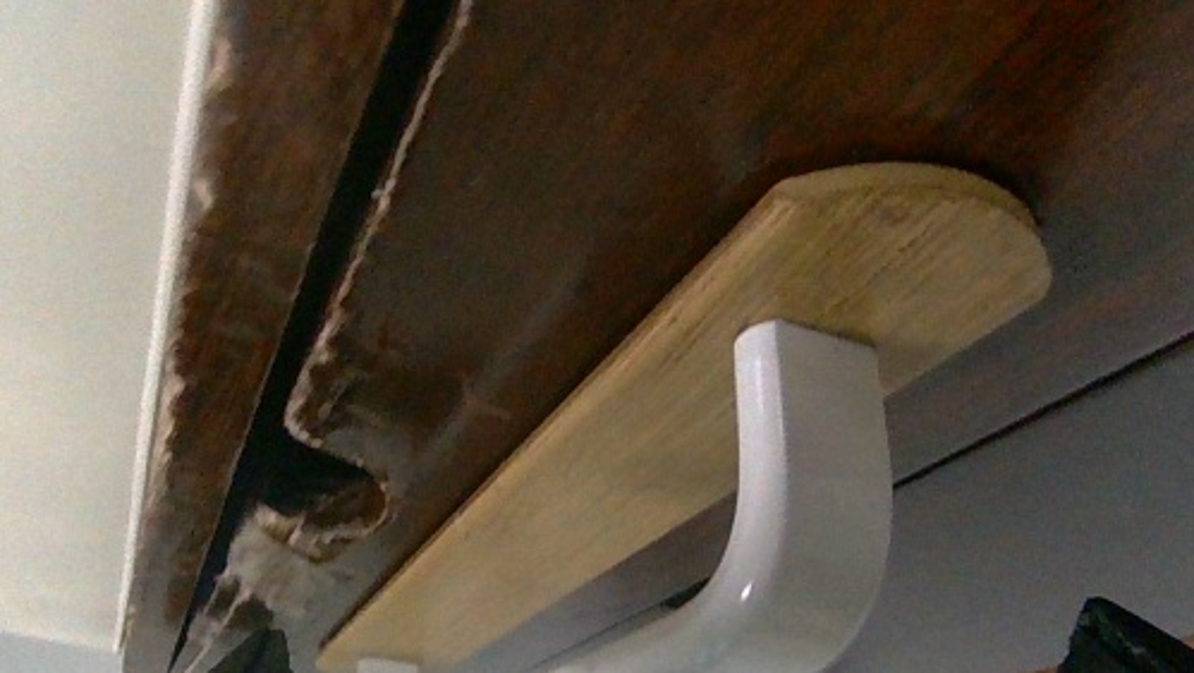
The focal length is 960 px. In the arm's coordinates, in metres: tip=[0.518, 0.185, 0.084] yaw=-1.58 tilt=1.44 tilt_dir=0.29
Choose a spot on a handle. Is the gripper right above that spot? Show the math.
Handle: at (812, 530)
Spot straight below the gripper: (633, 634)
Gap right in the image ≈ 0.027 m
Gap up in the image ≈ -0.003 m
Image right, in the arm's axes = (cos(yaw), sin(yaw)) = (cos(-1.58), sin(-1.58)) = (-0.009, -1.000)
Image up, in the arm's axes = (-sin(yaw), cos(yaw)) = (1.000, -0.009)
Move = gap right * image right + gap up * image up = 0.027 * (-0.009, -1.000) + (-0.003) * (1.000, -0.009) = (-0.003, -0.027) m
Target = tip + move = (0.518, 0.185) + (-0.003, -0.027) = (0.515, 0.158) m
Length of the move = sqrt((-0.003)^2 + (-0.027)^2) = 0.027 m
Lined up (within 0.02 m)? 0.027 >= 0.02, so no
